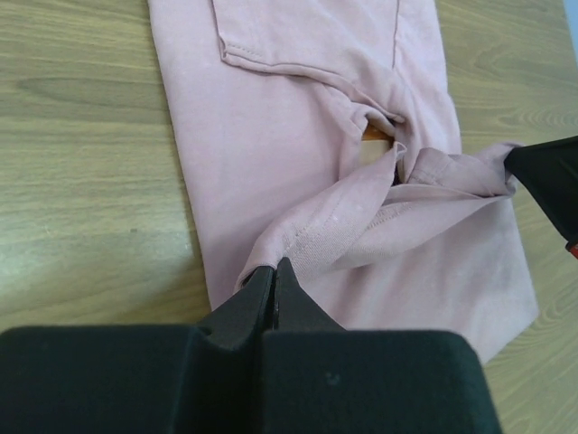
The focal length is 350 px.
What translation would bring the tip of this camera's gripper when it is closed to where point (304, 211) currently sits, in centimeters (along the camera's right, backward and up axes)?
(1.3, -1.5, 2.3)

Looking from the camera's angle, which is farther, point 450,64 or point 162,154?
point 450,64

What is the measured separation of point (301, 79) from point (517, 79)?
0.332m

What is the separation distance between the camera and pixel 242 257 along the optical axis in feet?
0.616

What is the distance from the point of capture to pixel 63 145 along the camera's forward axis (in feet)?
0.504

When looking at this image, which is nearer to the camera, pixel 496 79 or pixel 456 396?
pixel 456 396

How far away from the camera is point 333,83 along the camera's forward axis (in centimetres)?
22.5

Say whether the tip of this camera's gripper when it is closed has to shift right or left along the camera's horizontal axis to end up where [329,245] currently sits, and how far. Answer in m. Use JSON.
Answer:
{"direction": "right", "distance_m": 0.024}

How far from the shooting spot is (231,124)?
0.199 metres

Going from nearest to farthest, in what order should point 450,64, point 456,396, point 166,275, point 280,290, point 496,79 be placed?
point 456,396 → point 280,290 → point 166,275 → point 450,64 → point 496,79

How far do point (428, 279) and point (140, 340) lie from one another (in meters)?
0.229

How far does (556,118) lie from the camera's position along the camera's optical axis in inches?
18.03

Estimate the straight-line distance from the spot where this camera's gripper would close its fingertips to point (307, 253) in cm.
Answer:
1.8

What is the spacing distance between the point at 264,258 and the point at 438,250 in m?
0.149

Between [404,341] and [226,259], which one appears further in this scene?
[226,259]

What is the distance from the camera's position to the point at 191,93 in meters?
0.189

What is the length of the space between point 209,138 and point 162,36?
0.190ft

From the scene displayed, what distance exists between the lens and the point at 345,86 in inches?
8.96

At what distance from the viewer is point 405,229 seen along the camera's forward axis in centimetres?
20.0

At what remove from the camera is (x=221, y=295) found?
7.05 inches

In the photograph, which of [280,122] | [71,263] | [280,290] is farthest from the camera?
[280,122]

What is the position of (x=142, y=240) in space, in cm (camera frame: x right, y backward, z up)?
(-7.0, -16.5, -0.9)

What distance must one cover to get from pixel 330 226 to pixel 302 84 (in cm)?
10.7

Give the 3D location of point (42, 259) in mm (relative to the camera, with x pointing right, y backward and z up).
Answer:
(-102, -144, -15)

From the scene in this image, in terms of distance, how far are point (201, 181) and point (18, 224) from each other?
0.080 metres

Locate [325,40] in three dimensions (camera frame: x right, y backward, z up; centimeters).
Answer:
(2.2, -22.7, 11.7)

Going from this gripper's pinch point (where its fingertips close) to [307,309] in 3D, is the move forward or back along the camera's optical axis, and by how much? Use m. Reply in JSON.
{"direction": "back", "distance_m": 0.059}
